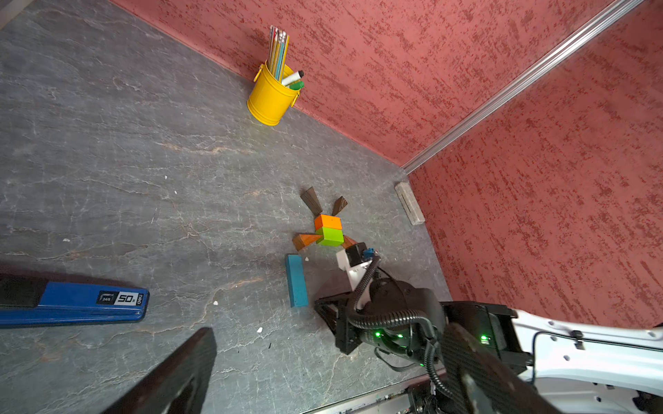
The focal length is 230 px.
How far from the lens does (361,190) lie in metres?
0.762

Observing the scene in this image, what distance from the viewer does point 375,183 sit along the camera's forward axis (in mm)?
848

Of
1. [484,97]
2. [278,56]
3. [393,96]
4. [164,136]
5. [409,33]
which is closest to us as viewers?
[164,136]

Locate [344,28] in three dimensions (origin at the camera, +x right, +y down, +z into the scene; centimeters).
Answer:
(4.1, -42.8, 60.2)

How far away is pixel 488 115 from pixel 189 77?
39.13 inches

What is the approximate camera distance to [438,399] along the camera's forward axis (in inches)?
19.64

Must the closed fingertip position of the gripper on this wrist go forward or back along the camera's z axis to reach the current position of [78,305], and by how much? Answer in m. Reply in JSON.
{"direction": "forward", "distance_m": 0.135}

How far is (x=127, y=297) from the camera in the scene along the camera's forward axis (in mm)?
261

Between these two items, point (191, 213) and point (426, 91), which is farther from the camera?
point (426, 91)

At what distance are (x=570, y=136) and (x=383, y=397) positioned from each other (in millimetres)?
856

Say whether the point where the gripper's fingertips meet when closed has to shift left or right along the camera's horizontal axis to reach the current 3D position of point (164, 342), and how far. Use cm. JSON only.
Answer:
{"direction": "left", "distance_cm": 20.7}

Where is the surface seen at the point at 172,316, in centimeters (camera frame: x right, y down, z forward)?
(-20.7, 13.8, 30.8)

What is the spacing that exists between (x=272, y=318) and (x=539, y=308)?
760 mm

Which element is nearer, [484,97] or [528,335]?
[528,335]

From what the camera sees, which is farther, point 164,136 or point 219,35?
point 219,35

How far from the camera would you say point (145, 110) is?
418 mm

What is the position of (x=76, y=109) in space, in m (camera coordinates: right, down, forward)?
(-0.380, -0.136, 0.350)

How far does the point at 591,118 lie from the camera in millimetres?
669

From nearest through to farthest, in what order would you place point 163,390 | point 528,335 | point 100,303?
point 163,390 → point 100,303 → point 528,335

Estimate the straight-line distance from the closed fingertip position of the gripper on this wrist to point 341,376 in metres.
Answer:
0.403

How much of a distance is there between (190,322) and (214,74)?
0.528 metres

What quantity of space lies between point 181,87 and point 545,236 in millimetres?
1027

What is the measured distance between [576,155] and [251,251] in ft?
3.023

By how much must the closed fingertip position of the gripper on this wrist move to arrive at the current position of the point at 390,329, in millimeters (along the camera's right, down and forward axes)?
(68, 78, 161)

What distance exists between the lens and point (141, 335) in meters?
0.282

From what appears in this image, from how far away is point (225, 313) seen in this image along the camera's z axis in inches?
13.76

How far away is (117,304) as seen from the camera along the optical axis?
0.252 metres
